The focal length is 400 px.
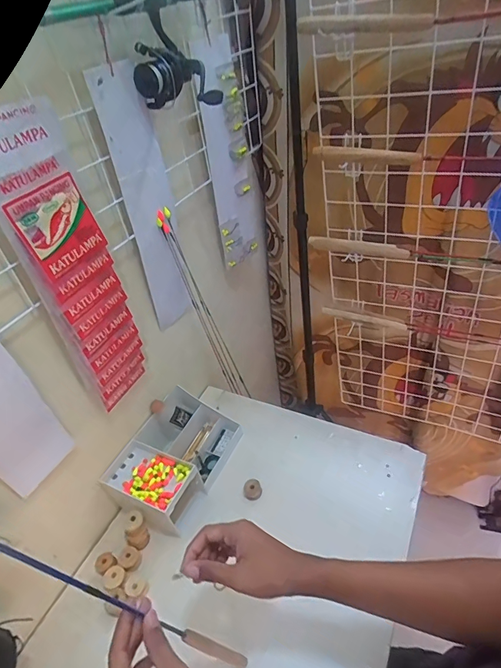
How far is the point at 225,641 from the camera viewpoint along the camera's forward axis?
578 mm

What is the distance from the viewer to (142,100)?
585 mm

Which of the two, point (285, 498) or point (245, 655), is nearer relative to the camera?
point (245, 655)

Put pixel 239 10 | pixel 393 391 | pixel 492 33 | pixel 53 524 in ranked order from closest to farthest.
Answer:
1. pixel 492 33
2. pixel 53 524
3. pixel 239 10
4. pixel 393 391

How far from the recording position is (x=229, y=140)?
755 mm

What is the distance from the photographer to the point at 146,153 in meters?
0.623

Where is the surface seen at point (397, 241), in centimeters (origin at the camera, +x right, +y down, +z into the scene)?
(28.4, -17.9, 76.3)

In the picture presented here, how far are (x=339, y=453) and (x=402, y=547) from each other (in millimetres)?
189

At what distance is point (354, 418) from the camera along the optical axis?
132.8 cm

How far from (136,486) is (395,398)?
698 mm

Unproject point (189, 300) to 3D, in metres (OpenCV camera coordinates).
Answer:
(-0.115, -0.063, 0.772)

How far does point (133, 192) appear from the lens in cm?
61.4

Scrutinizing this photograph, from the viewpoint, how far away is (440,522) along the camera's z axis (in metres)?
1.300

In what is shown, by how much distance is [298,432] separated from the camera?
0.825 metres

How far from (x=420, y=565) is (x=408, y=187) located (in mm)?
593

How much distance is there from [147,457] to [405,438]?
876mm

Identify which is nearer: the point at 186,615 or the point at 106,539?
the point at 186,615

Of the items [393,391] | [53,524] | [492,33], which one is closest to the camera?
[492,33]

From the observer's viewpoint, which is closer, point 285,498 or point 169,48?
point 169,48

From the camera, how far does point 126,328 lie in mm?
645

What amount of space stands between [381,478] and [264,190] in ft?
2.237

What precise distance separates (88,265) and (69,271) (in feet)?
0.096

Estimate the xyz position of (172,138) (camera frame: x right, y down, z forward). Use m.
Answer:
(-0.130, -0.330, 0.690)
